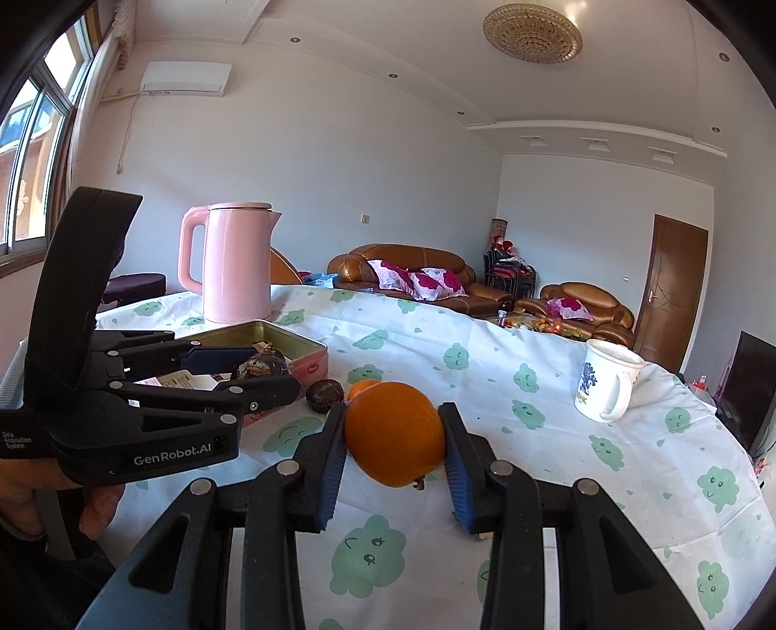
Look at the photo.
Is it true that the pink kettle is closer to the camera than the orange seen at (x=394, y=432)?
no

Which statement about distance from the camera is true: the orange seen at (x=394, y=432) is nearer or the pink kettle is nearer?
the orange is nearer

Does the left side of the frame lie nearer to the pink kettle than the right side does?
yes

To set a block down between the pink kettle and the orange seen at (x=394, y=432) in the image, which side of the orange seen at (x=394, y=432) should it go on, right or left?
left

